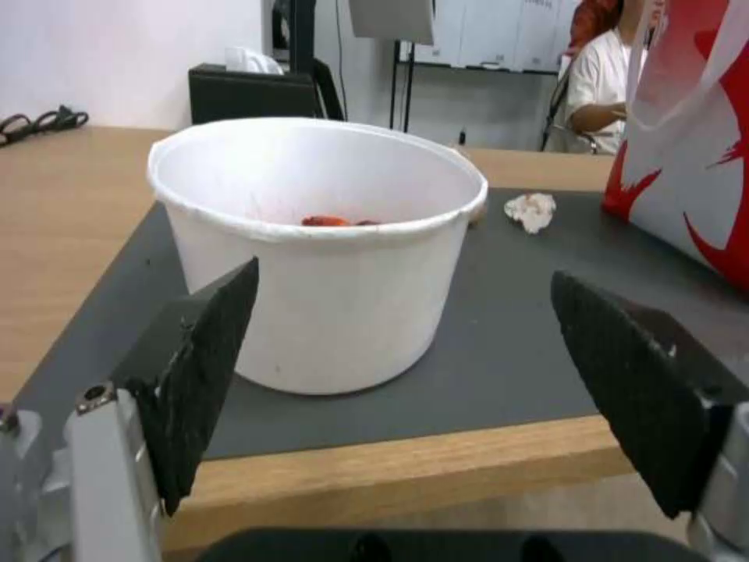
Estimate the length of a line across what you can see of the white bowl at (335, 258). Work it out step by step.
Real size ≈ 16.3 cm
Edges: (175, 239), (452, 273)
Size in the image = √((452 − 175)² + (273 − 239)²) = 279 px
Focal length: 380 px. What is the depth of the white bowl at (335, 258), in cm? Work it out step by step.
Distance = focal length × real size ÷ size in the image = 380 × 16.3 ÷ 279 = 22.2 cm
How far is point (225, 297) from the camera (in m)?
0.10
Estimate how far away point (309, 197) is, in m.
0.37
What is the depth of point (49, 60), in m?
0.68
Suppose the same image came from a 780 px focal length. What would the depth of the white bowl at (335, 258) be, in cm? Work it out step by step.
Distance = focal length × real size ÷ size in the image = 780 × 16.3 ÷ 279 = 45.6 cm
